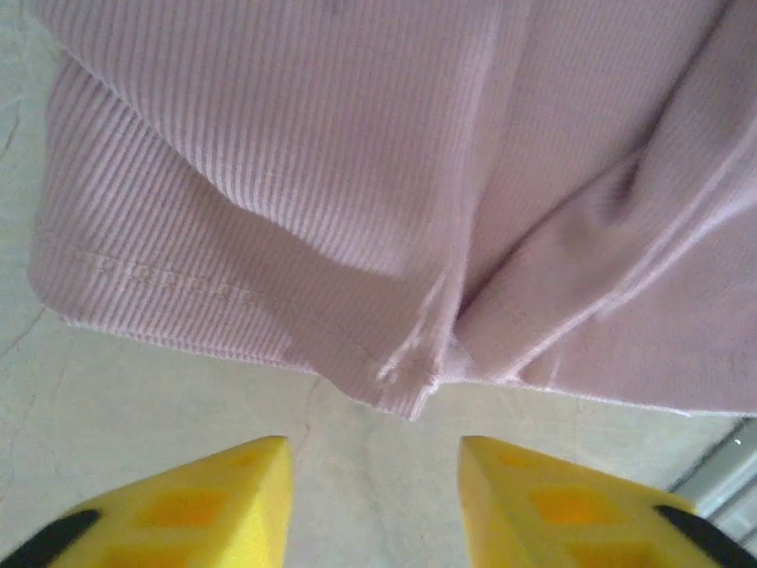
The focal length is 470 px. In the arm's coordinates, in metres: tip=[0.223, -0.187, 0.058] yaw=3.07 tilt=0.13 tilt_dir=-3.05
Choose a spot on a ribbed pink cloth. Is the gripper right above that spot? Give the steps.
Ribbed pink cloth: at (393, 198)
Spot straight below the gripper: (360, 378)
Offset right in the image ≈ 0.008 m
Offset up in the image ≈ 0.046 m
Image right, in the arm's axes = (cos(yaw), sin(yaw)) = (cos(3.07), sin(3.07)) = (-0.997, 0.072)
Image up, in the arm's axes = (-sin(yaw), cos(yaw)) = (-0.072, -0.997)
Move = offset right * image right + offset up * image up = 0.008 * (-0.997, 0.072) + 0.046 * (-0.072, -0.997) = (-0.011, -0.045) m
Goal = tip + move = (0.223, -0.187) + (-0.011, -0.045) = (0.212, -0.232) m
Distance to move = sqrt((-0.011)^2 + (-0.045)^2) = 0.046 m
Lined up (within 0.02 m)? 0.046 >= 0.02, so no
